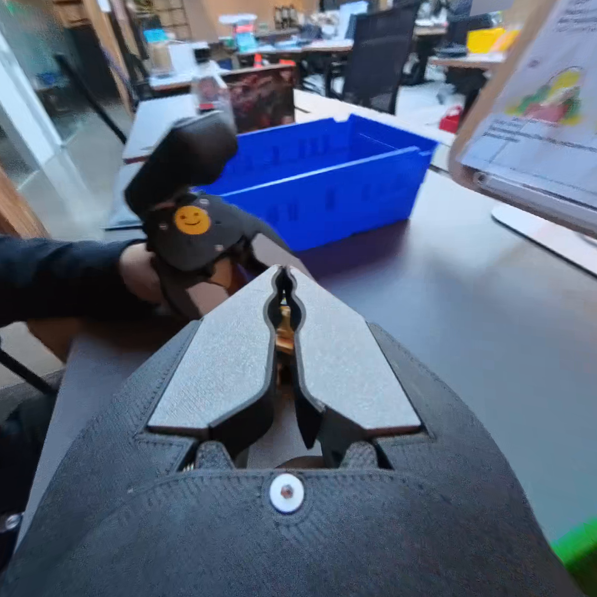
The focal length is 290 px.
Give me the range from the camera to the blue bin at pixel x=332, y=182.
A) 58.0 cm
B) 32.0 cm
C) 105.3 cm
B)
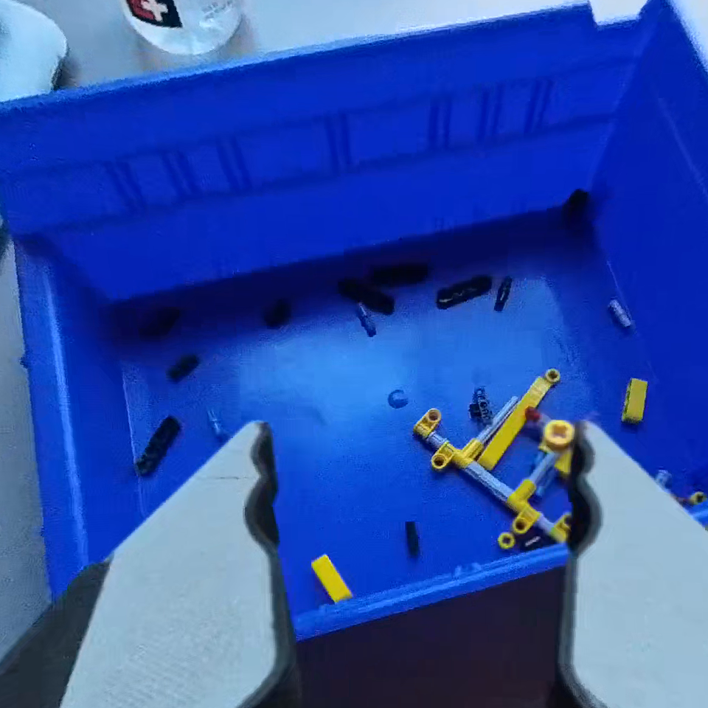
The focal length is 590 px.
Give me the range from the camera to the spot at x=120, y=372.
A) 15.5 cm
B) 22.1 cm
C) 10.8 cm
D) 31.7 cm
D)
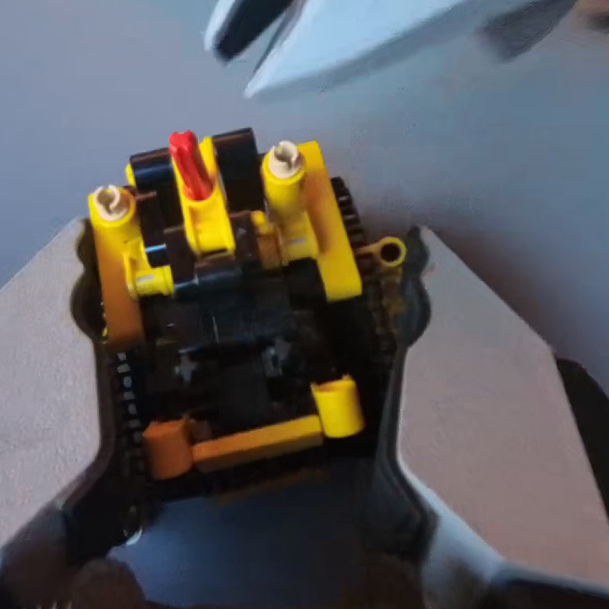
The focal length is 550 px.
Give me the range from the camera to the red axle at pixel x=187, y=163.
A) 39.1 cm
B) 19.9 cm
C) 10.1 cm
C)
